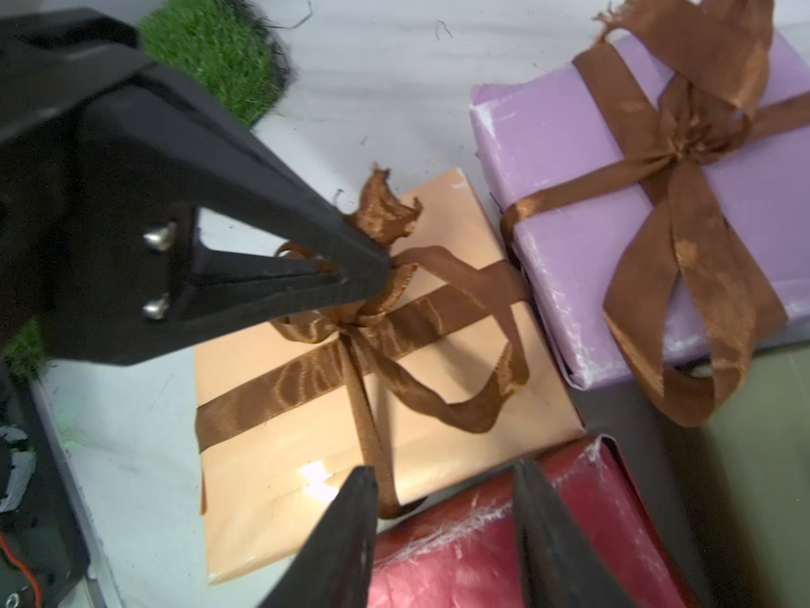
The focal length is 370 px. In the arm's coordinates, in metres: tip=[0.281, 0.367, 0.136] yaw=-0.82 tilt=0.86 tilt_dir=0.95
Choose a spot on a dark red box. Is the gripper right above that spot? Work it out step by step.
Dark red box: pixel (445, 557)
Where the gripper would land: (472, 466)
Offset right in the picture: about -0.009 m
Offset up in the picture: about -0.026 m
Picture right, in the arm's axes = (cos(yaw), sin(yaw)) = (cos(-0.82), sin(-0.82)) = (0.682, -0.731)
Picture up, in the arm's axes = (-sin(yaw), cos(yaw)) = (0.731, 0.682)
Move = offset right * picture right + offset up * picture up = -0.009 * (0.682, -0.731) + (-0.026) * (0.731, 0.682) = (-0.025, -0.011) m
Goal = tip + move = (0.281, 0.367) + (-0.025, -0.011) = (0.256, 0.356) m
Distance to move = sqrt((-0.025)^2 + (-0.011)^2) = 0.027 m
Lined up (within 0.02 m)? 0.027 >= 0.02, so no
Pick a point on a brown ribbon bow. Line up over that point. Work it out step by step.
Brown ribbon bow: pixel (709, 39)
Where the gripper would land: (472, 466)
Offset right in the picture: about 0.102 m
Offset up in the picture: about 0.146 m
Picture right, in the arm's axes = (cos(yaw), sin(yaw)) = (cos(-0.82), sin(-0.82)) = (0.682, -0.731)
Picture up, in the arm's axes = (-sin(yaw), cos(yaw)) = (0.731, 0.682)
Move = offset right * picture right + offset up * picture up = 0.102 * (0.682, -0.731) + 0.146 * (0.731, 0.682) = (0.176, 0.025) m
Goal = tip + move = (0.281, 0.367) + (0.176, 0.025) = (0.457, 0.392) m
Distance to move = sqrt(0.176^2 + 0.025^2) = 0.178 m
Already lined up (within 0.02 m)? 0.178 >= 0.02, so no
